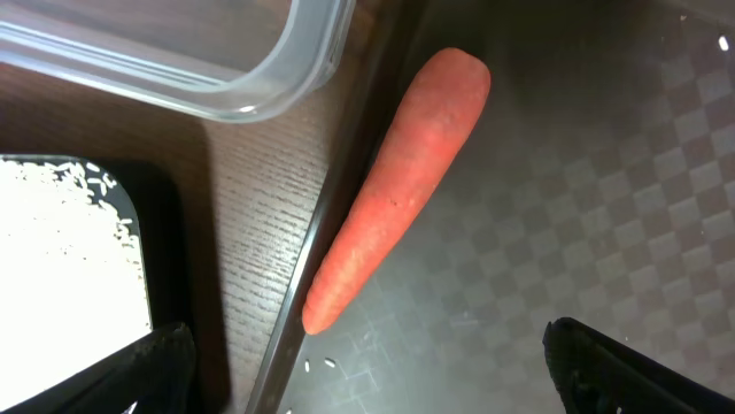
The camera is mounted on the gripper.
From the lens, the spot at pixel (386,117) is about 16.4 cm away.
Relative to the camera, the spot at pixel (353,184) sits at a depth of 16.7 cm.
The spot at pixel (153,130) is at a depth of 17.4 cm.
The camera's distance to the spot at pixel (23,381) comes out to 20.4 cm.
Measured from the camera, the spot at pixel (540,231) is 17.5 cm away.
